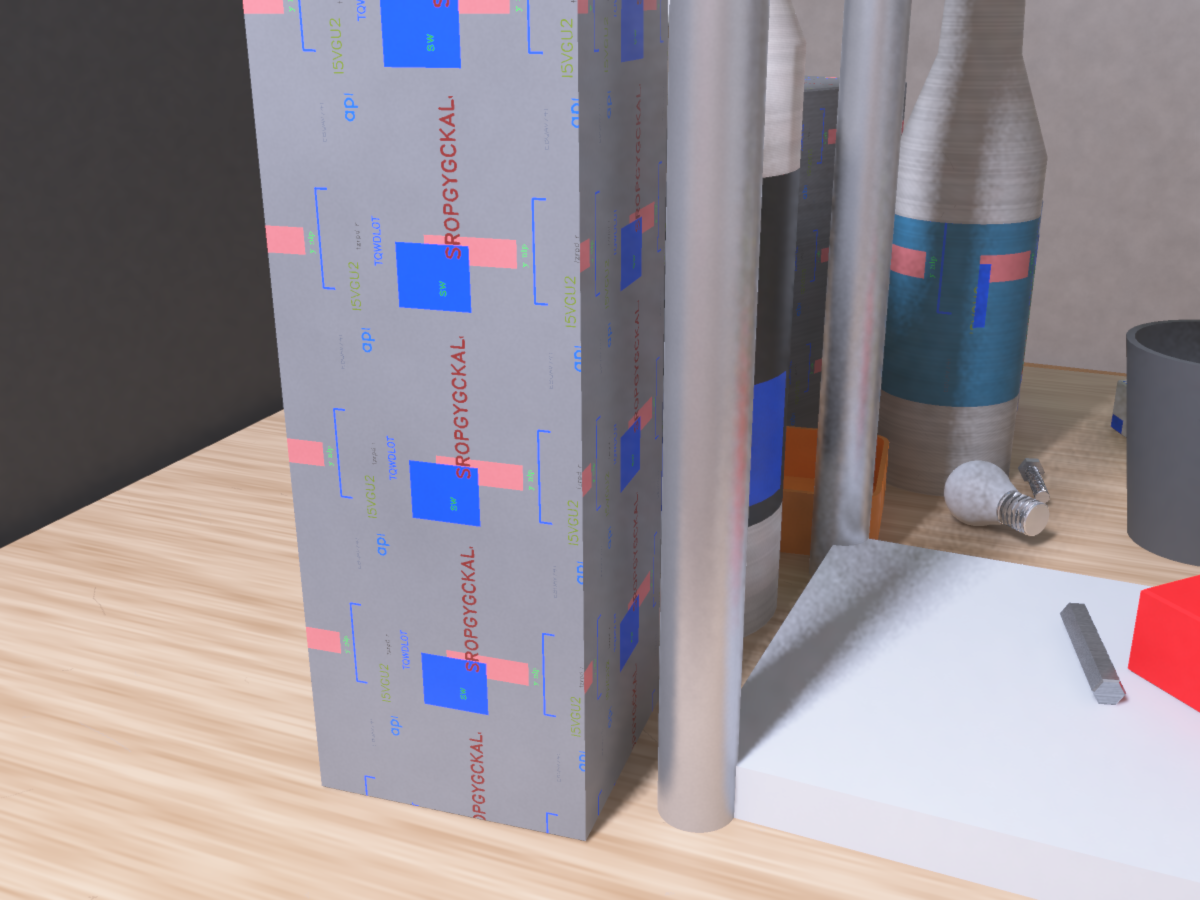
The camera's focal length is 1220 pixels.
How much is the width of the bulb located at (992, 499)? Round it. 2 centimetres, roughly.
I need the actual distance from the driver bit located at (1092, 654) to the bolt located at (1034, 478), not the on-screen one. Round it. My estimate is 18 centimetres.
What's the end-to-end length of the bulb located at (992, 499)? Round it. About 4 centimetres.
